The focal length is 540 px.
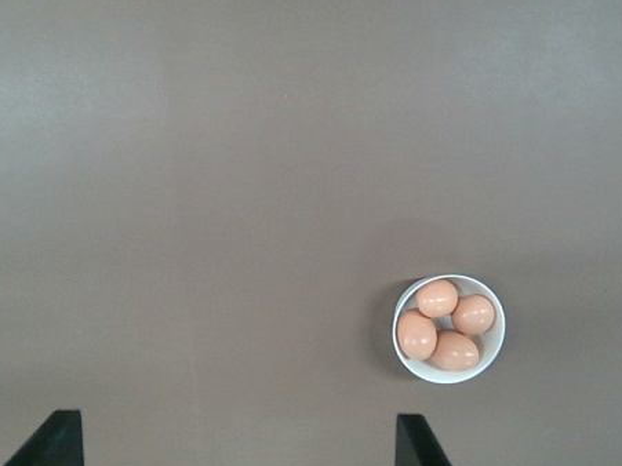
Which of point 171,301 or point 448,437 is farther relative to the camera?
point 448,437

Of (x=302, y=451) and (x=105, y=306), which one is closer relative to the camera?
(x=105, y=306)

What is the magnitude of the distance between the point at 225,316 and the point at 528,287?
341 mm

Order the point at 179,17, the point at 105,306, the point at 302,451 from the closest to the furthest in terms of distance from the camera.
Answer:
the point at 179,17, the point at 105,306, the point at 302,451

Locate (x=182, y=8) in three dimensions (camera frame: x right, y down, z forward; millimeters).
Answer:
(-132, -231, 540)

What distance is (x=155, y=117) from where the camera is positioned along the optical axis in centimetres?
55.5

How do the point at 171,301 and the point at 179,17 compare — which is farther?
the point at 171,301

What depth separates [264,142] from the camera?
56.7 centimetres

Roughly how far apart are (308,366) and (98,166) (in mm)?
320

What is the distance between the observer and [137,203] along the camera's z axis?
1.861 feet

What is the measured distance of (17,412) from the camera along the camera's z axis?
0.59 meters

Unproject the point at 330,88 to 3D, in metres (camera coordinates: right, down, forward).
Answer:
(0.020, -0.152, 0.563)

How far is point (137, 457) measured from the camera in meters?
0.61

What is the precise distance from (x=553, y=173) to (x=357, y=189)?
8.42 inches

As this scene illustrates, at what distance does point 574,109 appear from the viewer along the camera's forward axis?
22.98 inches

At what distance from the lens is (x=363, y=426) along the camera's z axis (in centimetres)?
62.3

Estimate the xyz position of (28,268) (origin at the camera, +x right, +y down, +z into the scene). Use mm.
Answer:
(-312, 39, 570)

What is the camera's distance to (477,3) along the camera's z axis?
0.56m

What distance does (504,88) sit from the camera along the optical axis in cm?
57.5

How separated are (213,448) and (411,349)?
25.9cm

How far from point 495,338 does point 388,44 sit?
0.33 metres

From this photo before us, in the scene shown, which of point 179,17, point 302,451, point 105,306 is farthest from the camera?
point 302,451

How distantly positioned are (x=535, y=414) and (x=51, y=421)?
620mm
